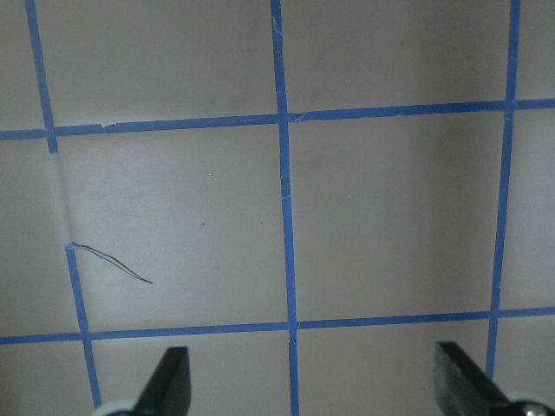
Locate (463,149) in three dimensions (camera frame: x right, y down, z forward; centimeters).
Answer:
(19.7, -6.3, 43.2)

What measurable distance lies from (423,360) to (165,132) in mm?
402

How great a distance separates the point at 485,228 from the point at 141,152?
1.268 feet

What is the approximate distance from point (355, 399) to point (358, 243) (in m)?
0.205

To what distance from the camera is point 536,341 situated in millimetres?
484

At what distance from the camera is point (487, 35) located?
1.331ft

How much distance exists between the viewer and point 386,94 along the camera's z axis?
1.372 feet

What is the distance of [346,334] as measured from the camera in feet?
1.575

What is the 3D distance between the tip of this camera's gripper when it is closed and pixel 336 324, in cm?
33.2

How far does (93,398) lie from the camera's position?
0.497 m

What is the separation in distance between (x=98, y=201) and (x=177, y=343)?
190 mm

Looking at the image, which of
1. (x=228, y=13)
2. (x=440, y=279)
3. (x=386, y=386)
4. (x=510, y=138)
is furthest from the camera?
(x=386, y=386)

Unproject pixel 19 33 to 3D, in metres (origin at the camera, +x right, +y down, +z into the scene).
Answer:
(-0.261, -0.176, 0.402)

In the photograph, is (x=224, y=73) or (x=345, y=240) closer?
(x=224, y=73)

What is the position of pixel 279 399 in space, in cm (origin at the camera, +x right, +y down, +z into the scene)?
(0.0, 23.7, 50.0)

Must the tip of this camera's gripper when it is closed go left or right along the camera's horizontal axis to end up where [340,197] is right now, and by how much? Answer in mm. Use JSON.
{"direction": "right", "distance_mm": 55}

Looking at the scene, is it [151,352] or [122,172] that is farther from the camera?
[151,352]

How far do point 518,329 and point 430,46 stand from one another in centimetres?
34.5

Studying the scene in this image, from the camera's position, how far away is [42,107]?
0.418m

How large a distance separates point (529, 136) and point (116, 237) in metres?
0.462

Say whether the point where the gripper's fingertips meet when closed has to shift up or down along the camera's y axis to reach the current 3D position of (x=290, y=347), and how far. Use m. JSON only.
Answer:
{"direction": "down", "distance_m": 0.109}

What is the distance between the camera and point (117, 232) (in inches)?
17.69

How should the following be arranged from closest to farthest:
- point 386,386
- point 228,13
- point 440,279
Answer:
point 228,13
point 440,279
point 386,386

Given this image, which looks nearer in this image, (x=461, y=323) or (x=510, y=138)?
(x=510, y=138)

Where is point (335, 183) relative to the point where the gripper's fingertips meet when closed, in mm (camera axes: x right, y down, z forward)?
(49, -85, 279)

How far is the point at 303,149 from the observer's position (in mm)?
430

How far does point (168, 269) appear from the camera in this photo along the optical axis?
1.509 feet
